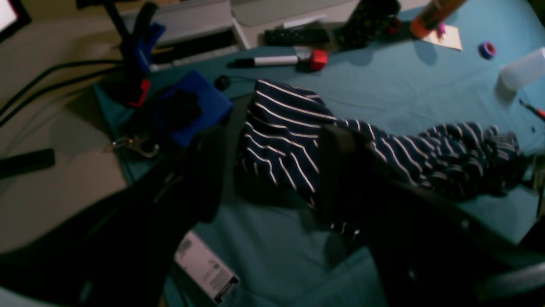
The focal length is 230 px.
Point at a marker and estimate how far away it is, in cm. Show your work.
Position in the image: (290, 60)
Endpoints: (233, 63), (298, 59)
Size in pixels = √((298 - 233)² + (63 - 59)²) = 65 px
True size ≈ 13.7 cm
Distance = focal length · true size / size in pixels = 230 · 13.7 / 65 = 48.5 cm
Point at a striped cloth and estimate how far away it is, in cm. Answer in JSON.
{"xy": [443, 159], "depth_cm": 45.5}
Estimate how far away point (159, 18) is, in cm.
41.8
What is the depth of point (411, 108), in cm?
53.2
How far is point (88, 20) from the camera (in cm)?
43.1
